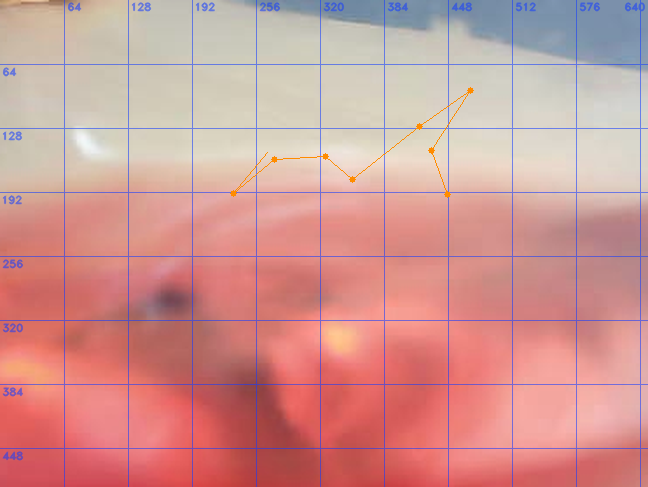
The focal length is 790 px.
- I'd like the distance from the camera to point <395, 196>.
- The depth is 38.5 centimetres.
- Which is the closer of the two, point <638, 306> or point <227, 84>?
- Point <638, 306> is the nearer one.
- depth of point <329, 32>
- Depth: 69.1 centimetres.
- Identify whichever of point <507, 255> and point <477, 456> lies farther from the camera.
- The farther one is point <507, 255>.
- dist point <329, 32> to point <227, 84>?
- Looks like 16.3 centimetres.
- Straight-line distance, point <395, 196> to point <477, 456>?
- Somewhere around 18.5 centimetres.
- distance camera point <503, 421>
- Roughly 23.2 centimetres from the viewpoint.
